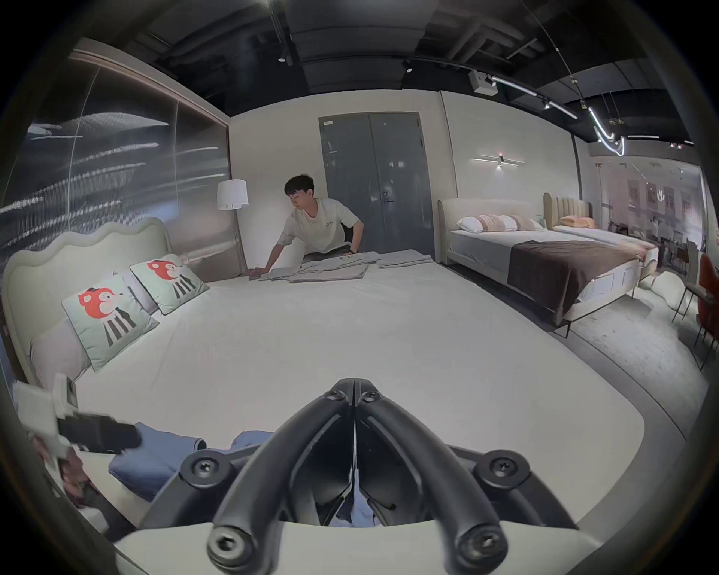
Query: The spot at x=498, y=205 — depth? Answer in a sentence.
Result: The spot at x=498, y=205 appears at a camera distance of 265.7 cm.
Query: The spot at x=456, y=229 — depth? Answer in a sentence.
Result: The spot at x=456, y=229 appears at a camera distance of 271.0 cm.
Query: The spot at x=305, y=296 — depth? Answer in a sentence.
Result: The spot at x=305, y=296 appears at a camera distance of 82.6 cm.
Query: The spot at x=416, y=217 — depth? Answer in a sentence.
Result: The spot at x=416, y=217 appears at a camera distance of 289.1 cm.
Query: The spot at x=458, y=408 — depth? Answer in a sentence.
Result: The spot at x=458, y=408 appears at a camera distance of 27.5 cm.
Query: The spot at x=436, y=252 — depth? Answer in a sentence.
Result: The spot at x=436, y=252 appears at a camera distance of 307.8 cm.
